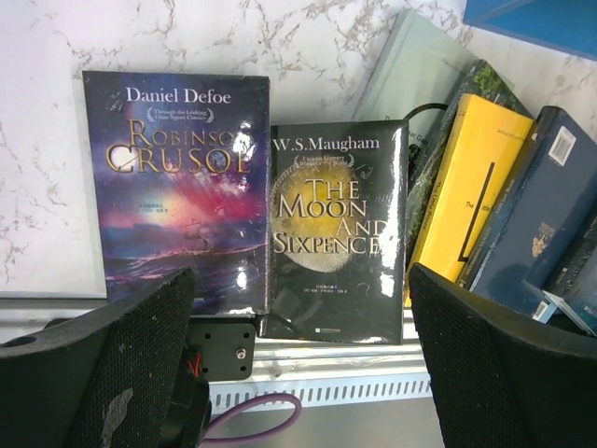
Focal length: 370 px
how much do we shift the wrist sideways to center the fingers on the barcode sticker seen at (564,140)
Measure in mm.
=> right: 274 mm
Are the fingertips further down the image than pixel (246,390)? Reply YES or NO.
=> NO
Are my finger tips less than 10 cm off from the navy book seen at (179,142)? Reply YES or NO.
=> NO
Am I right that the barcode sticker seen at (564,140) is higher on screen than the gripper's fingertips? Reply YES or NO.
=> YES
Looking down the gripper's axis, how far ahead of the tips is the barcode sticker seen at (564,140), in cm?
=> around 22.8 cm
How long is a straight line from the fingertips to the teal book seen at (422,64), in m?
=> around 0.300 m
